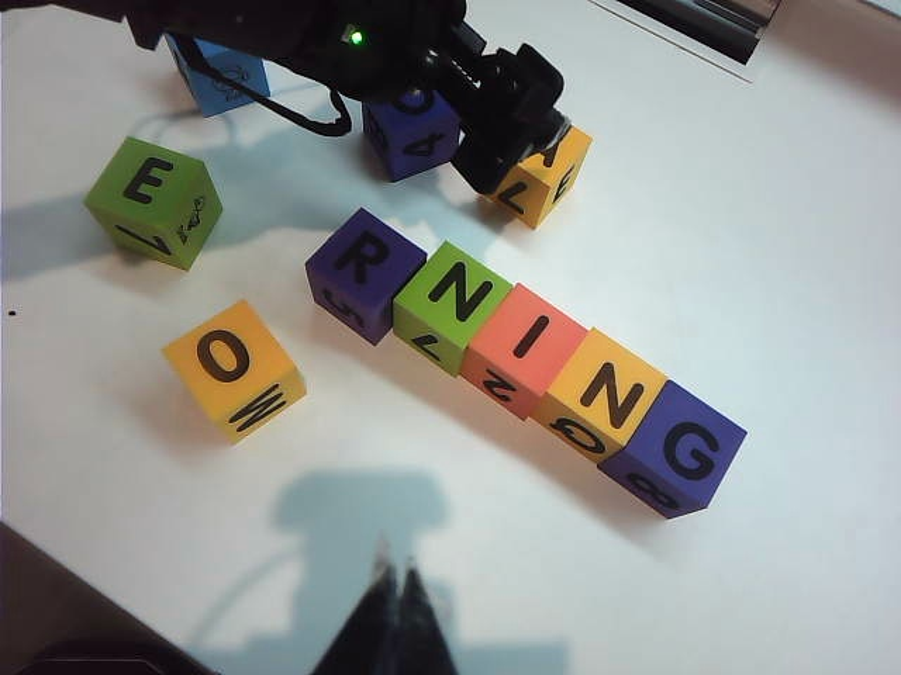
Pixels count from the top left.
Give me the side offset to the blue block at (227, 73), measured from the fingertips. Use centimetres. Use signs: + is left.
15.4
How far above or below the gripper's pointing line does the blue block at (227, 73) sit in the in-hand camera? Use centimetres. Positive means up.
0.6
